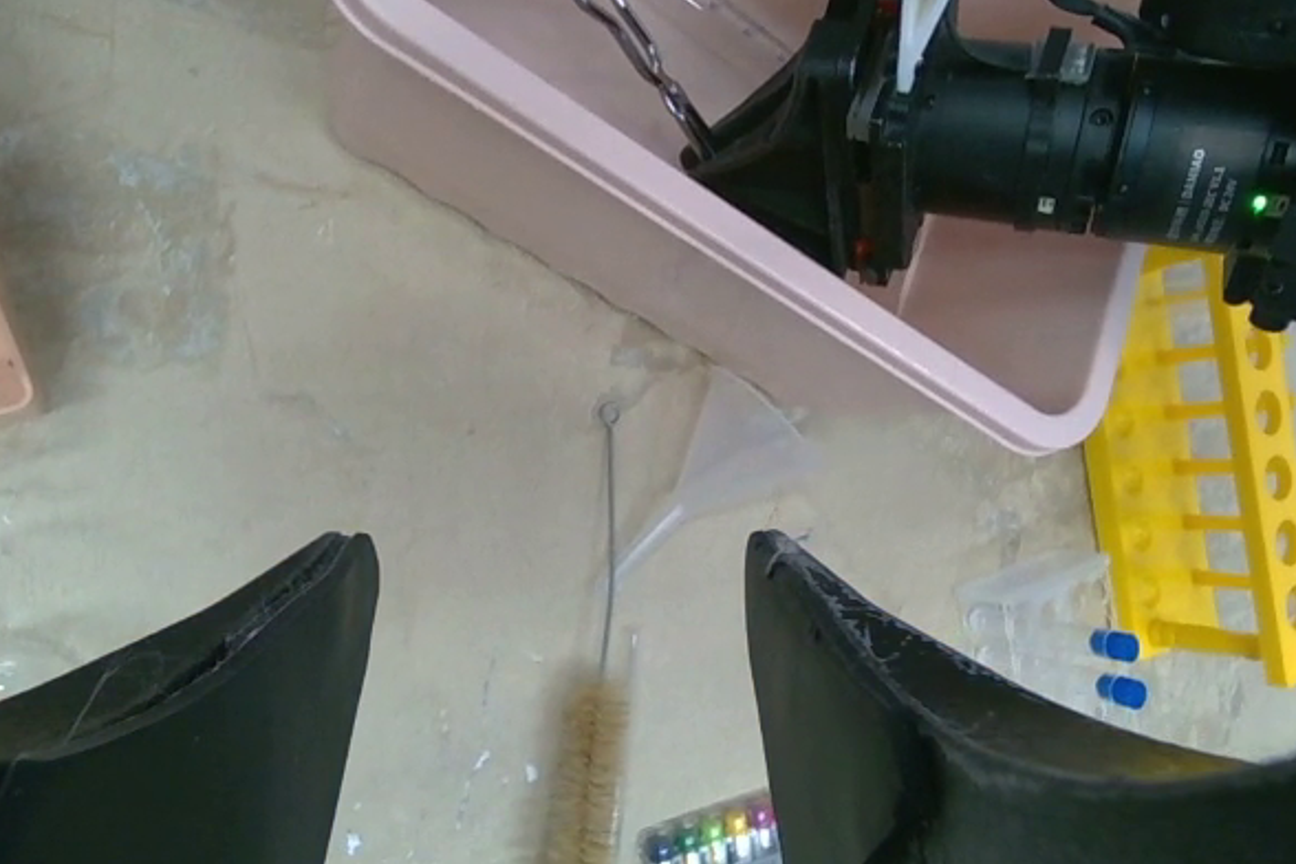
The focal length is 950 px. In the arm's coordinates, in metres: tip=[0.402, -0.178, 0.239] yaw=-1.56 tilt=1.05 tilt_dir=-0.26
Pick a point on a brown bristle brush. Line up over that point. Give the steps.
Brown bristle brush: pixel (589, 770)
Spot straight below the gripper: (322, 546)
Error right in the image ~ 0.108 m
Error up in the image ~ -0.088 m
Image right, in the arm's axes = (cos(yaw), sin(yaw)) = (cos(-1.56), sin(-1.56)) = (0.011, -1.000)
Image up, in the arm's axes = (-sin(yaw), cos(yaw)) = (1.000, 0.011)
Move = error right * image right + error up * image up = 0.108 * (0.011, -1.000) + (-0.088) * (1.000, 0.011) = (-0.087, -0.109) m
New position = tip + move = (0.402, -0.178) + (-0.087, -0.109) = (0.315, -0.287) m
Distance to move = sqrt((-0.087)**2 + (-0.109)**2) = 0.139 m
Lined up before the move (within 0.02 m)? 0.139 >= 0.02, so no
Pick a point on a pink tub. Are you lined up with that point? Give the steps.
Pink tub: pixel (492, 102)
Spot straight below the gripper: (322, 546)
Error right in the image ~ 0.012 m
Error up in the image ~ 0.111 m
Image right, in the arm's axes = (cos(yaw), sin(yaw)) = (cos(-1.56), sin(-1.56)) = (0.011, -1.000)
Image up, in the arm's axes = (-sin(yaw), cos(yaw)) = (1.000, 0.011)
Move = error right * image right + error up * image up = 0.012 * (0.011, -1.000) + 0.111 * (1.000, 0.011) = (0.111, -0.011) m
New position = tip + move = (0.402, -0.178) + (0.111, -0.011) = (0.513, -0.189) m
Distance to move = sqrt(0.111**2 + (-0.011)**2) = 0.112 m
Lined up (within 0.02 m)? 0.112 >= 0.02, so no
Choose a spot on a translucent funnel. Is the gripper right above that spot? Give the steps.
Translucent funnel: pixel (752, 459)
Spot straight below the gripper: (322, 546)
Error right in the image ~ 0.187 m
Error up in the image ~ 0.040 m
Image right, in the arm's axes = (cos(yaw), sin(yaw)) = (cos(-1.56), sin(-1.56)) = (0.011, -1.000)
Image up, in the arm's axes = (-sin(yaw), cos(yaw)) = (1.000, 0.011)
Move = error right * image right + error up * image up = 0.187 * (0.011, -1.000) + 0.040 * (1.000, 0.011) = (0.042, -0.187) m
New position = tip + move = (0.402, -0.178) + (0.042, -0.187) = (0.444, -0.365) m
Distance to move = sqrt(0.042**2 + (-0.187)**2) = 0.192 m
Lined up (within 0.02 m)? 0.192 >= 0.02, so no
